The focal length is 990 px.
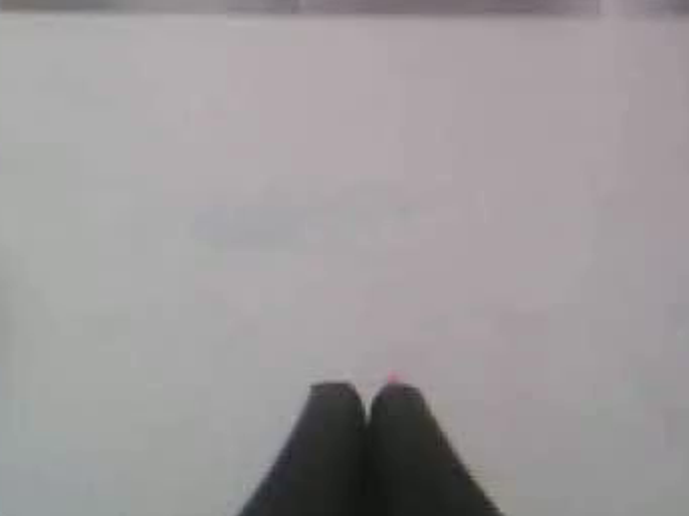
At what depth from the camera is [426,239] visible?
0.51 m

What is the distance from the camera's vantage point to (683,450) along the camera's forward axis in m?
0.39

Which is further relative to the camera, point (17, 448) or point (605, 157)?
point (605, 157)

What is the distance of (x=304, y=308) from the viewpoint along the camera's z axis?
1.506 feet

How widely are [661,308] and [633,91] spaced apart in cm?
24.8

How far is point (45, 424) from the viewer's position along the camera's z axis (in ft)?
1.28

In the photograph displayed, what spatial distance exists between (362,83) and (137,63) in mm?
160

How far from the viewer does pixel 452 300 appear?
463 millimetres

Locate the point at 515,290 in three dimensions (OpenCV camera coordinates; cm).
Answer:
(8.1, 1.5, 47.1)

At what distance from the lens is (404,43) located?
72.5cm

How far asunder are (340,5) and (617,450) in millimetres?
505

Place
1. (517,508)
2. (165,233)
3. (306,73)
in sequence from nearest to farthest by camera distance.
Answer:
(517,508) → (165,233) → (306,73)

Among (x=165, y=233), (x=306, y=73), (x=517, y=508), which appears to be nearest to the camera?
(x=517, y=508)

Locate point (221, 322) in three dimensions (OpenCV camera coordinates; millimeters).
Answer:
(-55, 29, 449)

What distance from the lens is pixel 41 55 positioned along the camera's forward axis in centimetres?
70.1

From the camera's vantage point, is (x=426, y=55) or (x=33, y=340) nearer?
(x=33, y=340)

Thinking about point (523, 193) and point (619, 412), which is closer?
point (619, 412)

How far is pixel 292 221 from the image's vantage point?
0.52 meters

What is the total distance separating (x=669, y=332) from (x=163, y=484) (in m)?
0.23

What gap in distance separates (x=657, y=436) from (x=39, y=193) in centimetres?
33.9

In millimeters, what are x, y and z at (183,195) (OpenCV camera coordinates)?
(-88, -34, 540)

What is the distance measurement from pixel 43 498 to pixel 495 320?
20.6 centimetres

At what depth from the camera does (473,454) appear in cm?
38.0
